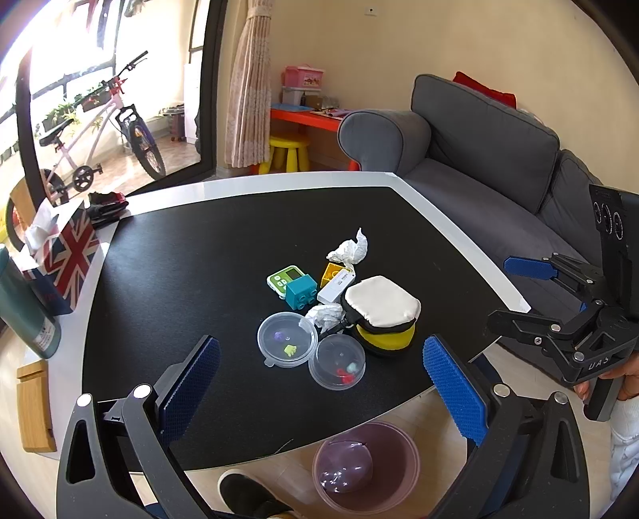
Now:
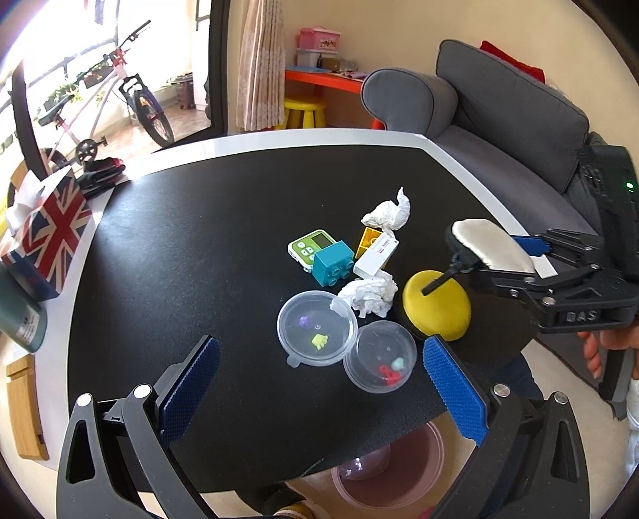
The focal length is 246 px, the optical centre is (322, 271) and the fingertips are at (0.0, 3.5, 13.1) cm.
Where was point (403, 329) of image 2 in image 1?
[355, 340]
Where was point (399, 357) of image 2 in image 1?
[352, 362]
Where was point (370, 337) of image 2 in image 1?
[328, 346]
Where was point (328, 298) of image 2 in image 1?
[297, 318]
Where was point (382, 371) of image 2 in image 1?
[339, 373]
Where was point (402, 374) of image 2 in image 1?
[355, 375]
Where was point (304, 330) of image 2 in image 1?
[278, 342]
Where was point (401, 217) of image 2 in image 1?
[359, 253]
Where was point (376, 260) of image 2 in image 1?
[335, 290]
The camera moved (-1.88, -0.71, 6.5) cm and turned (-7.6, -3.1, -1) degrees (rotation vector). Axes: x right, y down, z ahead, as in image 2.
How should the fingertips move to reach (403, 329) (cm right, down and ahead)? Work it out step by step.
Match in image 1: (355, 340)
Lens distortion: too large to triangulate
Estimated depth ≈ 18.5 cm
Right of the camera ≈ 6.5 cm
Down from the camera ≈ 4.7 cm
From the fingertips = (right, down, depth) - fingertips = (6.5, 4.7, 18.5) - (0.0, 3.5, 13.1) = (6.5, 1.2, 5.4) cm
Between the fingers? no
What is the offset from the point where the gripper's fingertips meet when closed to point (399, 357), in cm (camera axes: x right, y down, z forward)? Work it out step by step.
Match in image 1: (352, 362)
Lens distortion: too large to triangulate
Estimated depth ≈ 17.6 cm
Right of the camera ≈ 6.0 cm
Down from the camera ≈ 6.7 cm
From the fingertips = (right, down, depth) - fingertips = (6.0, 6.7, 17.6) - (0.0, 3.5, 13.1) = (6.0, 3.2, 4.5) cm
Between the fingers? no
